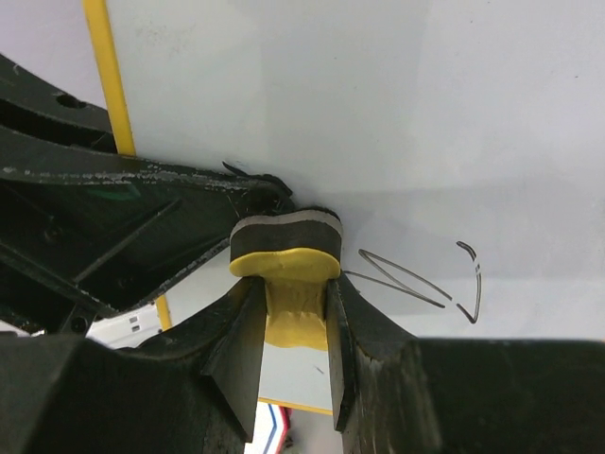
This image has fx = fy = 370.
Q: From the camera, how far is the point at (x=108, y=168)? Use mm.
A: The depth is 113 millimetres.
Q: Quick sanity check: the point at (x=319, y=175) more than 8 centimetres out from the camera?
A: yes
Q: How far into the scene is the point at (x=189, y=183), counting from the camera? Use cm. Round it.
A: 12 centimetres from the camera.
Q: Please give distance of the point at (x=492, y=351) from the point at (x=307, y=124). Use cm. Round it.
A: Close to 10 centimetres.
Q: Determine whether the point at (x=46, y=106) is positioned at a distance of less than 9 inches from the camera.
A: yes
